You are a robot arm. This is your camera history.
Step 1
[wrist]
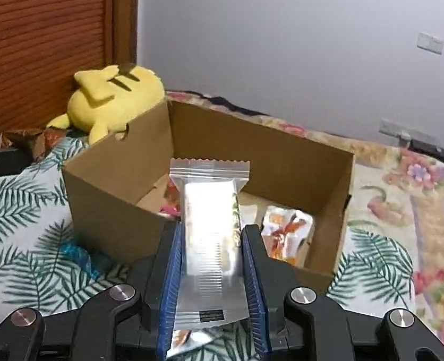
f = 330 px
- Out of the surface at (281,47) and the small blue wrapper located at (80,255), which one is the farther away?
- the surface at (281,47)
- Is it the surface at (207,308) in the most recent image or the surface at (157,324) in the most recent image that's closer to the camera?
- the surface at (157,324) in the most recent image
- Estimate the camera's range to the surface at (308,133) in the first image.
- about 1.33 metres
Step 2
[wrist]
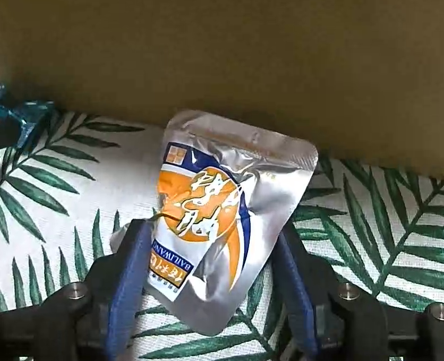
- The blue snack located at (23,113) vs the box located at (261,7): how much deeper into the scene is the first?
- about 0.09 metres
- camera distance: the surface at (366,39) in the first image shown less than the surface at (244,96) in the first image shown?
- yes
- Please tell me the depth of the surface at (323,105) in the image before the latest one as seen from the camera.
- about 2.02 metres
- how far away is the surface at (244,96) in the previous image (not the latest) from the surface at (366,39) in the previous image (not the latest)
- about 0.91 metres
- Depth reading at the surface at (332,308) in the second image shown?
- about 0.08 metres
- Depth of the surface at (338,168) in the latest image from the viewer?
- about 0.14 metres
